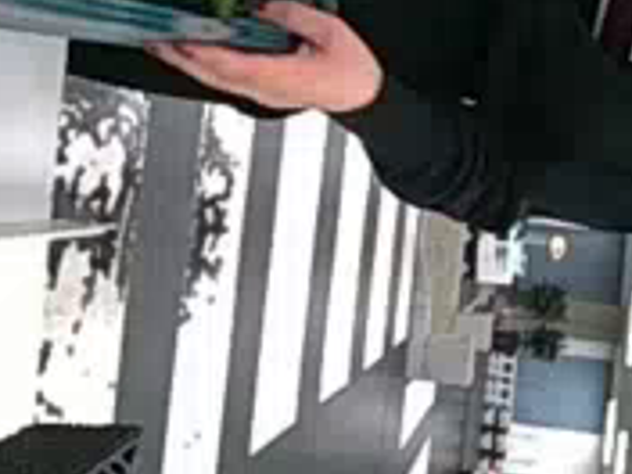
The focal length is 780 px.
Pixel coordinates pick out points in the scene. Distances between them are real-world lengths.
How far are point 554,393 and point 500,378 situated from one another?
0.873 metres

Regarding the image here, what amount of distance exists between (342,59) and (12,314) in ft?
1.020

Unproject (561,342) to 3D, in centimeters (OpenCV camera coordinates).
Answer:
(324.1, 140.5, 999.2)

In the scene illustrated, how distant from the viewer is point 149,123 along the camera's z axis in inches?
89.29

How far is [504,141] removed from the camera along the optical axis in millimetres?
739

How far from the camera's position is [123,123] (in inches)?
84.72

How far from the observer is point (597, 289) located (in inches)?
392.89

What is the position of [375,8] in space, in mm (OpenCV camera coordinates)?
(60, -227, 764)

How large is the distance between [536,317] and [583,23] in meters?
9.657

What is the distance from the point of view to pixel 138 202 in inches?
89.33

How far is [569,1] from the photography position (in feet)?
2.091

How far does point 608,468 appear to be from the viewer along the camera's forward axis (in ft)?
33.197

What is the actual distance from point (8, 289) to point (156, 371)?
6.416 feet

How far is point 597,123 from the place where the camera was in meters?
0.626

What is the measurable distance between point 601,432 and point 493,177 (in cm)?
1055.8

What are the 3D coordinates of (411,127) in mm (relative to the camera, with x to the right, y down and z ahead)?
(90, -102, 718)

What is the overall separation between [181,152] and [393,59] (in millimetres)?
1752

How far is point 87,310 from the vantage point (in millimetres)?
2103
